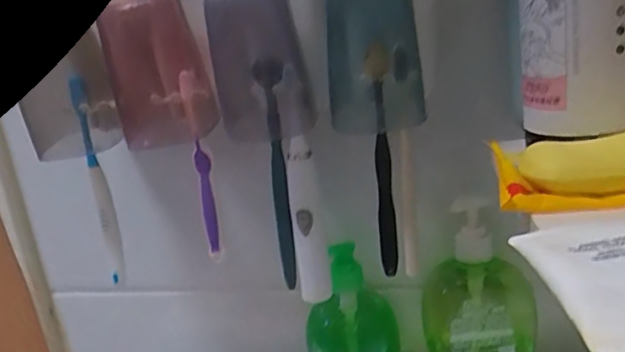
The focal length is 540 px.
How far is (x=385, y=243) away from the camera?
1.396 feet

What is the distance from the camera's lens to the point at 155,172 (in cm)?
53.3

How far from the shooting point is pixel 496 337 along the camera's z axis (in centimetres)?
46.3

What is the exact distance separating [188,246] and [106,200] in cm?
12.4

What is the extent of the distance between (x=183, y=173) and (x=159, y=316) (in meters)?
0.168

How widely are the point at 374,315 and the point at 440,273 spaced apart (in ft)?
0.234

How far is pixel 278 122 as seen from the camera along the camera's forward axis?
40.0 centimetres

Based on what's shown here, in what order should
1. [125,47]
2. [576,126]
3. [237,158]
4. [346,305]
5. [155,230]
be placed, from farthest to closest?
1. [155,230]
2. [346,305]
3. [237,158]
4. [125,47]
5. [576,126]

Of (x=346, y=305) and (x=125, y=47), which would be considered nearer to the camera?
(x=125, y=47)

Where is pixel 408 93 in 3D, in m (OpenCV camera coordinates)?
(0.067, -0.057, 0.373)

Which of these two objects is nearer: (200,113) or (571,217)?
(571,217)

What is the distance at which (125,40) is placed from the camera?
38.4cm

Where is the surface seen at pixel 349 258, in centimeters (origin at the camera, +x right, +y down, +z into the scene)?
(3.4, 7.4, 48.3)

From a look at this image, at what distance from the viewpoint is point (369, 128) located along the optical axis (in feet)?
1.284

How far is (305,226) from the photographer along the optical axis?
417 mm

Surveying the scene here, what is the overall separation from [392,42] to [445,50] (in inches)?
2.99

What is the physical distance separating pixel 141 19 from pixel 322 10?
0.414 ft

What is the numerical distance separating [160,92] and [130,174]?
16.8 centimetres

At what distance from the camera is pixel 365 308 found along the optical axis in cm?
48.9

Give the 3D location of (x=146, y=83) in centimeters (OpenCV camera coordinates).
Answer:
(-12.2, -6.8, 39.8)

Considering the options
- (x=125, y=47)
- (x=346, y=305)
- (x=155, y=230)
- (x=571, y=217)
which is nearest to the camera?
(x=571, y=217)

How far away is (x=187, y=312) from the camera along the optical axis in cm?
57.7

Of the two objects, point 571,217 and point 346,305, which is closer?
point 571,217
